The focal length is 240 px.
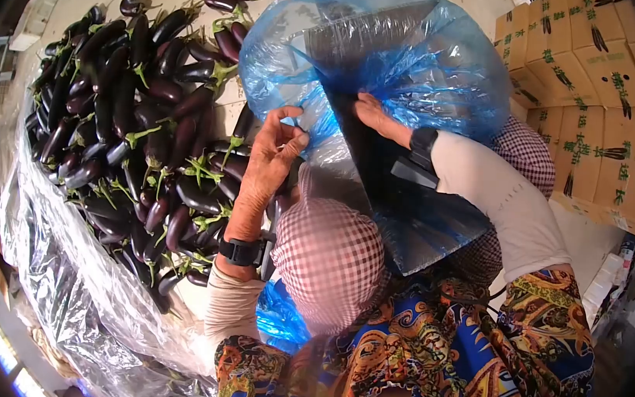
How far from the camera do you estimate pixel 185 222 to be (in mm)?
560

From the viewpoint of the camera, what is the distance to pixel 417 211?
15.13 inches

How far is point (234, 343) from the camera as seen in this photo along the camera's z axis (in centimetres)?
26.4

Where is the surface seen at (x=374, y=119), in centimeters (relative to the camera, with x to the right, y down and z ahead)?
(8.6, -12.1, 34.2)

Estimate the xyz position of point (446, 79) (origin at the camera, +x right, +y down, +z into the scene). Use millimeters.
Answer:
(141, -130, 210)

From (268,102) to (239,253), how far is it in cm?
21.6

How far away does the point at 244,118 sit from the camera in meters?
0.550

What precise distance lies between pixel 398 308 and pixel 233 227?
24.6 cm

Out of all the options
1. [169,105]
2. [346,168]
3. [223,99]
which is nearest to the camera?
[346,168]

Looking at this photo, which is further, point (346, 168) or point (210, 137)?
point (210, 137)

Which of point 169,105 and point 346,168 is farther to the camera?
point 169,105

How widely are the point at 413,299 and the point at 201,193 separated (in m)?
0.532

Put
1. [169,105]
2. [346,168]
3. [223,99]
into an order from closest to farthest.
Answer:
1. [346,168]
2. [169,105]
3. [223,99]

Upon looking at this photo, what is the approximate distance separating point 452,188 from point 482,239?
0.419ft

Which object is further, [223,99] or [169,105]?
[223,99]

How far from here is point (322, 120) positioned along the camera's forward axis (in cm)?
31.6

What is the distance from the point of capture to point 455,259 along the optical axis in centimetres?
36.0

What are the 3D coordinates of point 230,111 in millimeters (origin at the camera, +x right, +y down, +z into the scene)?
(-242, -238, 594)

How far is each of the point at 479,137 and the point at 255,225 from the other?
0.341m

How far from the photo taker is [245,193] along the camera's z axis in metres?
0.307

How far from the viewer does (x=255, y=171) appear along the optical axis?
306 mm

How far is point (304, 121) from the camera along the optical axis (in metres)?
0.345

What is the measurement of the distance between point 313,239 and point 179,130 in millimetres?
492
